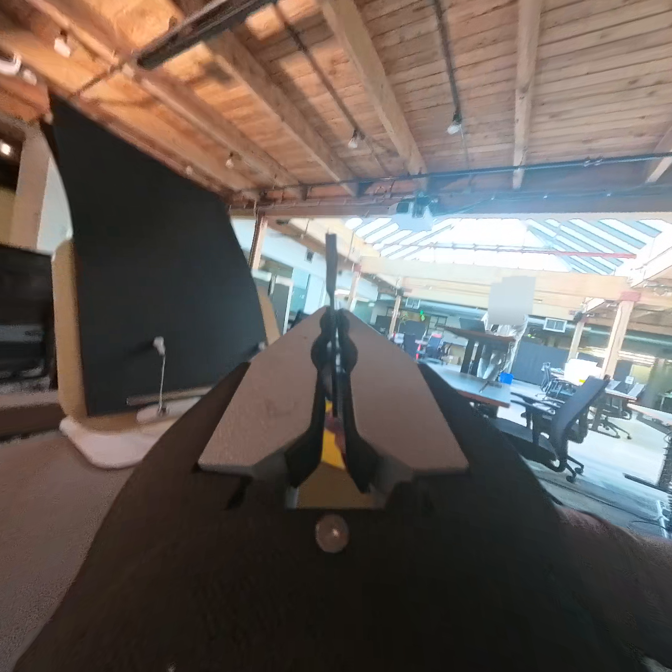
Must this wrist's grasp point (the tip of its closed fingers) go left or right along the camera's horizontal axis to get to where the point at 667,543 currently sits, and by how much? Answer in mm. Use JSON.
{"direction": "right", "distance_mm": 351}

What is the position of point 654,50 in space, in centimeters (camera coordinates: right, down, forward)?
(240.1, -215.5, 212.6)

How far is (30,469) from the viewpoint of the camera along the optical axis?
1.029ft

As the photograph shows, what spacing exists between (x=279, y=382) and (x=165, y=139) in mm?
6113

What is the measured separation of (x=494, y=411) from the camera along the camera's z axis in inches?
71.11

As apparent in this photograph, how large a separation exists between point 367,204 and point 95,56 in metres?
3.934

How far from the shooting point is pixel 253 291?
0.555 m

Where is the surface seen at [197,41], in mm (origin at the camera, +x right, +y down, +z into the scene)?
(-1154, -2452, 2344)

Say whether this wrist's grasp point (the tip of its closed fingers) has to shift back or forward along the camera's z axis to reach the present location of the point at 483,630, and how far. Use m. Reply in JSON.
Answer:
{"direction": "back", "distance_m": 0.113}

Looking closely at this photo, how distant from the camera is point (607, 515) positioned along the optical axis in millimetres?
2064

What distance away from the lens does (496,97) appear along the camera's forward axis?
110.31 inches

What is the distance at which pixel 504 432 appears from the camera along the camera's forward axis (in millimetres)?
1918

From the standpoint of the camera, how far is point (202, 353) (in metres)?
0.406

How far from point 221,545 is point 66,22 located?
4.701m

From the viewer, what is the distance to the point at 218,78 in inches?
130.40

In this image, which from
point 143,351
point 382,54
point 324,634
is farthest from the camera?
point 382,54

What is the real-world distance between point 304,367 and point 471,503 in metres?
0.058

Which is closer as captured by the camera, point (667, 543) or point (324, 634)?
point (324, 634)

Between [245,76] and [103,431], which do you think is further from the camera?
[245,76]

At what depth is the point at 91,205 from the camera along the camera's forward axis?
0.350 m

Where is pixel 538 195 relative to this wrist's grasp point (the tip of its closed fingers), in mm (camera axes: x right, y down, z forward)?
(2674, -1849, 3578)

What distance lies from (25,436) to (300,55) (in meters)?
3.784

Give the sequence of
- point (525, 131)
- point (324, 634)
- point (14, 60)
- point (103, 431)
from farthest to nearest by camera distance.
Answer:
point (14, 60) → point (525, 131) → point (103, 431) → point (324, 634)

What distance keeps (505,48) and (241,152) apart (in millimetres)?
3533

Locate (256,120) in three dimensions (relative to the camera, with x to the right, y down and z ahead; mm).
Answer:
(-1105, -3006, 3928)

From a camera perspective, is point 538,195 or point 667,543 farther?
point 538,195

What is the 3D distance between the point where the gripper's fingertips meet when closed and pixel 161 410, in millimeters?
273
